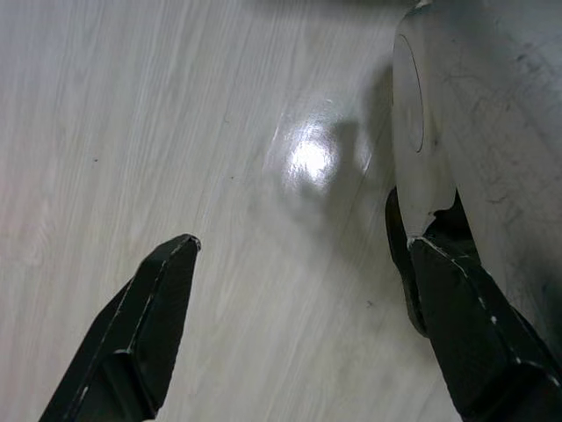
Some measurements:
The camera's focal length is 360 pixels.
Q: How far off is the floor at (176,132) from the spot at pixel (84,345)?
A: Approximately 42.8 cm.
Q: Please tell me the depth of the floor at (176,132) as seen from the camera.
A: Approximately 46.5 cm.
Q: Which of these two is further from the camera: the spot at pixel (262,149), the spot at pixel (500,312)?
A: The spot at pixel (262,149).
Q: Let me check the distance from the spot at pixel (262,149) to the spot at pixel (239,281).
A: Approximately 18.1 cm.
Q: Checking: how far is the spot at pixel (303,195) from the spot at pixel (536,42)?
A: Approximately 36.0 cm.
Q: Please determine whether the spot at pixel (272,46) is closer to the camera than the spot at pixel (536,42).
A: No.
